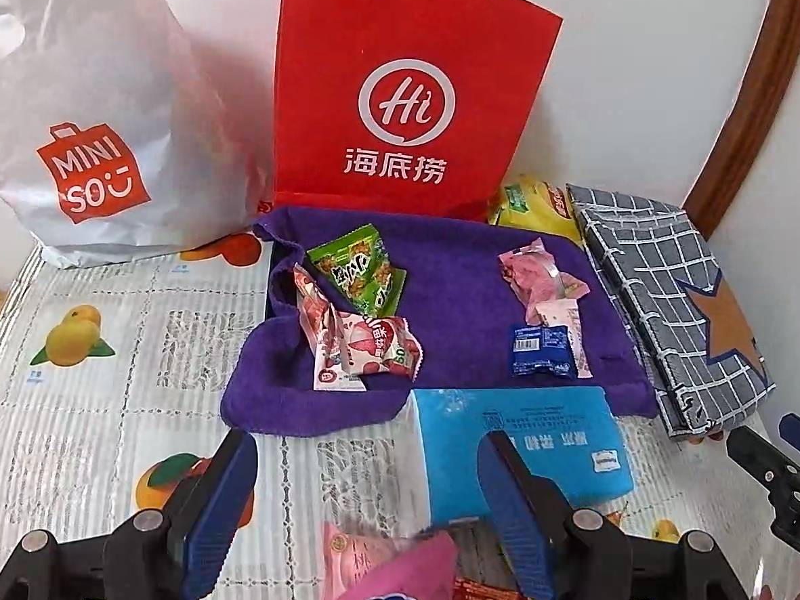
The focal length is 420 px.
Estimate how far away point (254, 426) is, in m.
0.276
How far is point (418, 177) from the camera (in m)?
0.380
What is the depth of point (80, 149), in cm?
25.5
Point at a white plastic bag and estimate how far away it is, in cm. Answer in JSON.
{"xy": [82, 112], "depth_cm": 22.4}
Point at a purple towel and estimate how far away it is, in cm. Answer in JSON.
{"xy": [455, 294], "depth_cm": 39.2}
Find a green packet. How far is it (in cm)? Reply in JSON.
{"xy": [356, 267], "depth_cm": 33.2}
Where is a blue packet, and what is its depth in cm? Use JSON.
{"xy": [540, 350], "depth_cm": 33.8}
